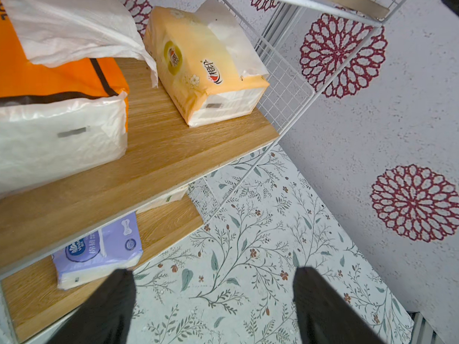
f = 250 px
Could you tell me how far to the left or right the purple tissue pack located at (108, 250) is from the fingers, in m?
left by 0.145 m
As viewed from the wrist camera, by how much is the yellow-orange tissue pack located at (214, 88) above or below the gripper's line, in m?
up by 0.024 m
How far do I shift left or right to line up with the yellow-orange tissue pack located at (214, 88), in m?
left by 0.006 m
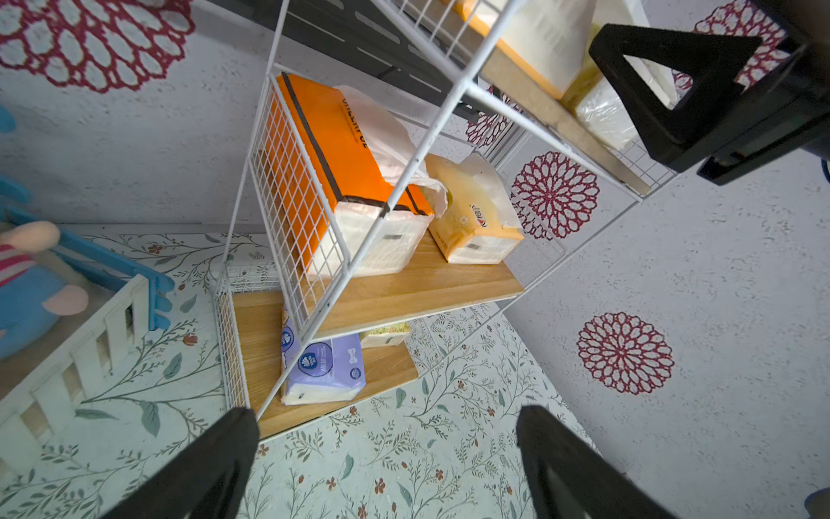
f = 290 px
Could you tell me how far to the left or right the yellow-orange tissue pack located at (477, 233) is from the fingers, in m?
right by 0.084 m
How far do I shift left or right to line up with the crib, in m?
left by 0.278 m
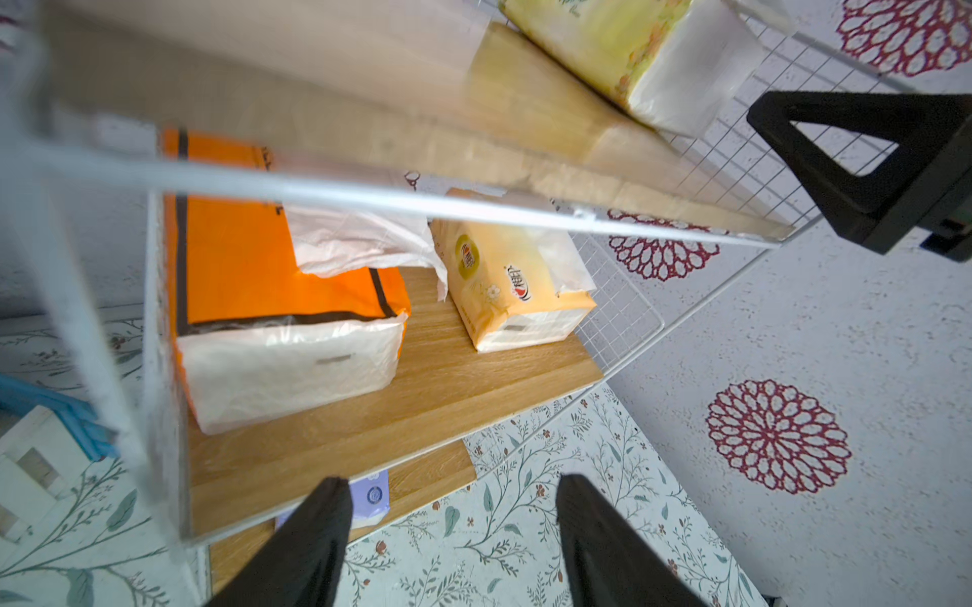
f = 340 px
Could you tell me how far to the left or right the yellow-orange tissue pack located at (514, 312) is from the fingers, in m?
right by 0.034 m
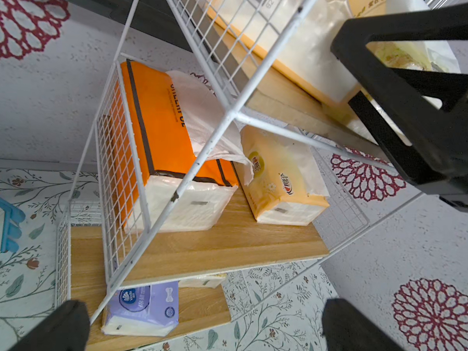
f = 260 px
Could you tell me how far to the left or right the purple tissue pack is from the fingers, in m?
left by 0.096 m
